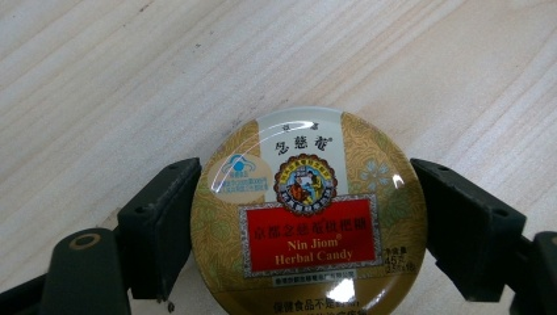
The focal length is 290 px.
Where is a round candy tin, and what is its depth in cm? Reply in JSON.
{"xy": [310, 222], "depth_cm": 8.3}
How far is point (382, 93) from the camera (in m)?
0.109
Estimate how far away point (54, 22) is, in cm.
11.0
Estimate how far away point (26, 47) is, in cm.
11.0
